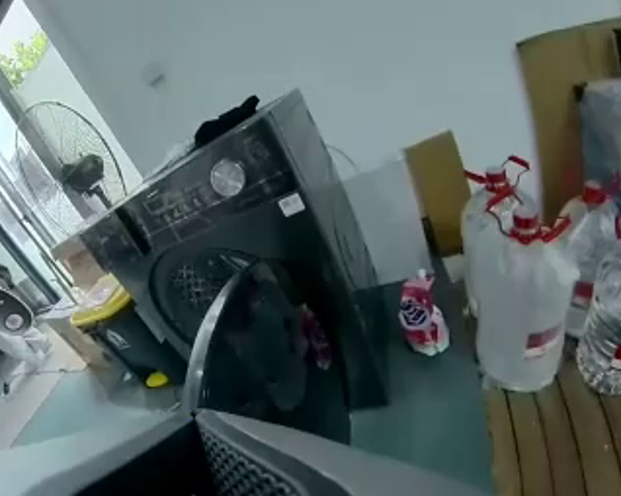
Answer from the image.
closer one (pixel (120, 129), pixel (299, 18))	pixel (299, 18)
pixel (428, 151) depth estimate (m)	1.18
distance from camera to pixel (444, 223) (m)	1.31
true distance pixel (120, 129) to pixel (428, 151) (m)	1.43
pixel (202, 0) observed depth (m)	0.95
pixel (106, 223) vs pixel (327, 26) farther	pixel (327, 26)
